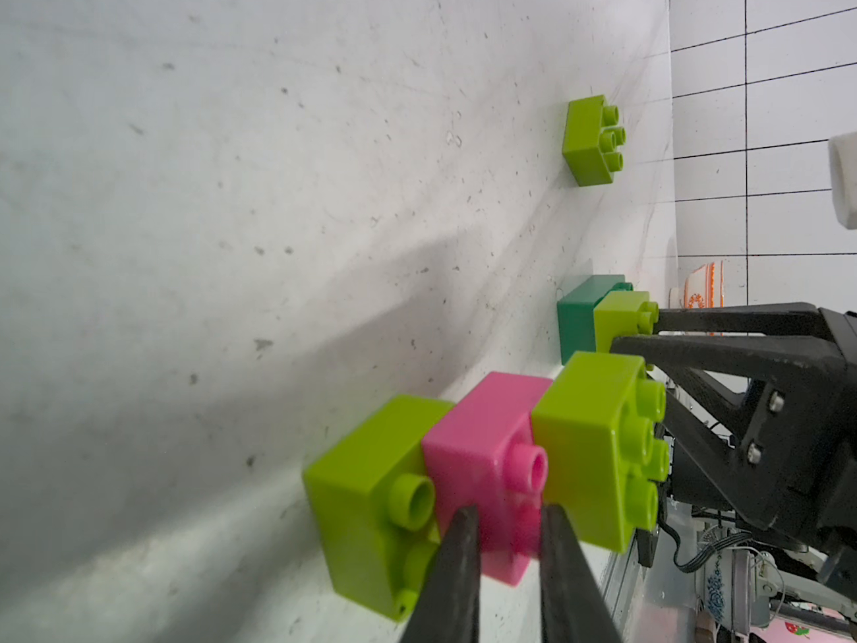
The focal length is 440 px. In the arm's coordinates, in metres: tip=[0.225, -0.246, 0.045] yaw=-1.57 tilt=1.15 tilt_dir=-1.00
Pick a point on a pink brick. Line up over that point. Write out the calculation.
Pink brick: at (479, 444)
Going straight down, the gripper lands at: (490, 523)
Gap right in the image ≈ -0.005 m
Gap up in the image ≈ 0.017 m
Image right, in the arm's axes = (cos(yaw), sin(yaw)) = (cos(-1.57), sin(-1.57)) = (0.001, -1.000)
Image up, in the arm's axes = (-sin(yaw), cos(yaw)) = (1.000, 0.001)
Move = gap right * image right + gap up * image up = -0.005 * (0.001, -1.000) + 0.017 * (1.000, 0.001) = (0.017, 0.005) m
Goal = tip + move = (0.225, -0.246) + (0.017, 0.005) = (0.242, -0.241) m
Distance to move = sqrt(0.017^2 + 0.005^2) = 0.018 m
Already lined up (within 0.02 m)? 0.018 < 0.02, so yes
